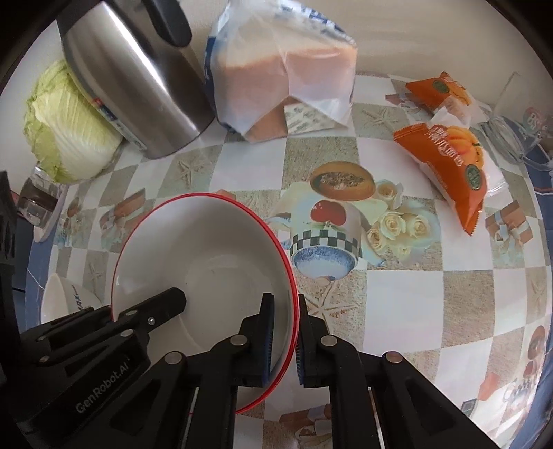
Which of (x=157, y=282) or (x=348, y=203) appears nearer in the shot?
(x=157, y=282)

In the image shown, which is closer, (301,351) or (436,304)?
(301,351)

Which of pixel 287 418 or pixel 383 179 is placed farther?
pixel 383 179

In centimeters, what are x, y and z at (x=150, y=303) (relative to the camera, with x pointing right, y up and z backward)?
(-8.0, -3.7, -10.9)

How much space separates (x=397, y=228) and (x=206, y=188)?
0.547 ft

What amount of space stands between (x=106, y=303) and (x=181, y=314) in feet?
0.400

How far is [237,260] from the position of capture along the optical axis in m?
0.147

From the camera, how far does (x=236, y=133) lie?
0.654ft

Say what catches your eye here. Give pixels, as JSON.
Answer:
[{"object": "napa cabbage", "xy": [69, 128]}, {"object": "steel kettle", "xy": [138, 76]}]

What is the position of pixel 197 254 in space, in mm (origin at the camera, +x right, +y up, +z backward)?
(-61, -8, -147)

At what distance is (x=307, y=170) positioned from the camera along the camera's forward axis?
17.0 cm

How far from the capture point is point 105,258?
18.7 centimetres

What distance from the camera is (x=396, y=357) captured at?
6.3 cm

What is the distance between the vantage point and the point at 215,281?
0.150m

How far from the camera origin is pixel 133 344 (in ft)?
0.225

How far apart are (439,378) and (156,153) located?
0.361m

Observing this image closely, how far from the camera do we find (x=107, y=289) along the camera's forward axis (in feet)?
0.574

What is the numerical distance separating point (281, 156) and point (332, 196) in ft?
0.196
